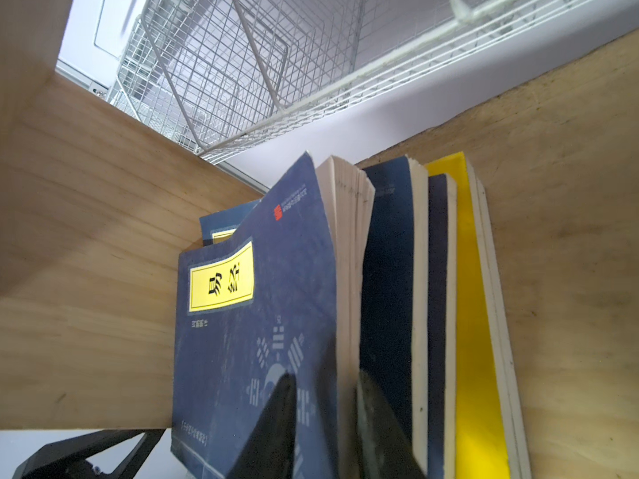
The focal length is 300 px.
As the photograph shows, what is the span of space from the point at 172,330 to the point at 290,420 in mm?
189

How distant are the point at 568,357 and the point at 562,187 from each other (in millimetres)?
74

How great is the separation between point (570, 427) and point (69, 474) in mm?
306

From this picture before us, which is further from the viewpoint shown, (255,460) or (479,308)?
(479,308)

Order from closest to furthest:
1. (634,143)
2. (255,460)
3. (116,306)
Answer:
(255,460)
(634,143)
(116,306)

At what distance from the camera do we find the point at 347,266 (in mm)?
106

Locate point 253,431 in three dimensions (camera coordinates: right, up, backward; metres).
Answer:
(-0.015, -0.042, -0.073)

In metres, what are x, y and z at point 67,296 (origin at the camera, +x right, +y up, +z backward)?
(-0.161, -0.034, -0.196)

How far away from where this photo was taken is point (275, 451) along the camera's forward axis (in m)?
0.069

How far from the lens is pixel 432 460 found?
0.384 ft

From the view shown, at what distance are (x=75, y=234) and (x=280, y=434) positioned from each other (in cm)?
20.4

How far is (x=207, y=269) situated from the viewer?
0.656 feet

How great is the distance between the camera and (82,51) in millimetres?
396

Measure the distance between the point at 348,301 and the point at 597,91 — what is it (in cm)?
15.9

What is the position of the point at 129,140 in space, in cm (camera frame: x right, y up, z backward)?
(-14.2, 7.0, -22.2)

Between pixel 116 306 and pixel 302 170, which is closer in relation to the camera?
pixel 302 170

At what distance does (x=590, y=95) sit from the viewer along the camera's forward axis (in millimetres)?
142

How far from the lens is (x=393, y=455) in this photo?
66mm

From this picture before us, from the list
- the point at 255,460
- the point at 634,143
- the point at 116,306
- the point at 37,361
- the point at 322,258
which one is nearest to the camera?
the point at 255,460

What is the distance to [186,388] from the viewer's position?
21.2 centimetres

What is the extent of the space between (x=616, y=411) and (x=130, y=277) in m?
0.276

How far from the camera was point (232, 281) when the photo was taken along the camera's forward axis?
17.2cm

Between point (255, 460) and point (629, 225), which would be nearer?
point (255, 460)
